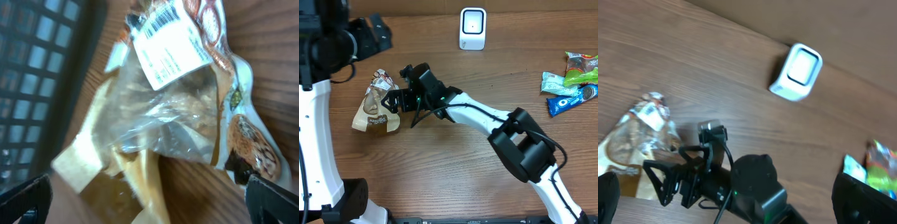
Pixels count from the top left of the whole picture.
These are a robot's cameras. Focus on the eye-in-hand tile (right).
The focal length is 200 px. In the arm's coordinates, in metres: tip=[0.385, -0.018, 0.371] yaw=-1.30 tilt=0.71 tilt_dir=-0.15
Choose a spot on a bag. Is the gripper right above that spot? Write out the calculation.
Bag: pixel (632, 146)
Going straight down, the gripper lands at: (665, 156)
Error right in the picture ≈ -0.066 m
Error up in the picture ≈ 0.020 m
Picture right, in the arm's axes = (cos(yaw), sin(yaw)) = (cos(-1.30), sin(-1.30)) = (0.267, -0.964)
Picture up, in the arm's axes = (-sin(yaw), cos(yaw)) = (0.964, 0.267)
Move = error right × picture right + error up × picture up = -0.066 × (0.267, -0.964) + 0.020 × (0.964, 0.267) = (0.002, 0.069) m
New position = tip + move = (0.385, -0.018) + (0.002, 0.069) = (0.387, 0.051) m
Distance to move = √(0.002² + 0.069²) = 0.069 m
Lined up (within 0.02 m)? 0.069 ≥ 0.02, so no
